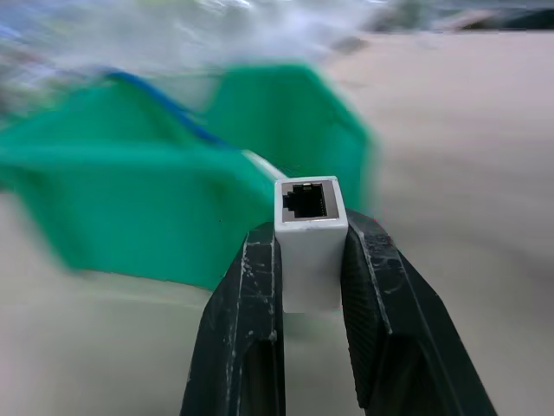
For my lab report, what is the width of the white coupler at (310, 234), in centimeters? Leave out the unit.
1.5

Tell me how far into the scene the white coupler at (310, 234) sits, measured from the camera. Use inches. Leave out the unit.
3.1

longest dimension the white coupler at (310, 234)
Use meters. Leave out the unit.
0.036

